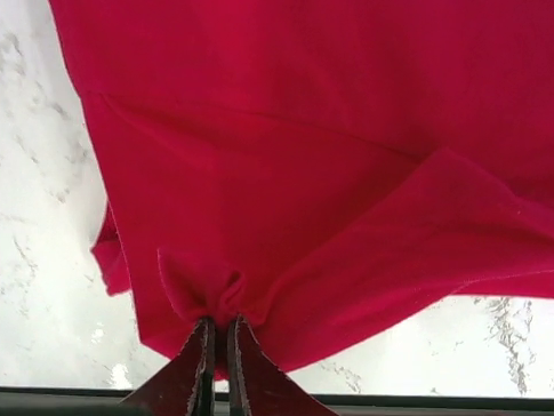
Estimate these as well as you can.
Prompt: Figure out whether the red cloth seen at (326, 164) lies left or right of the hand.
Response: Right!

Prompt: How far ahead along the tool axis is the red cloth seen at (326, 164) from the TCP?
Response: It's 9 cm.

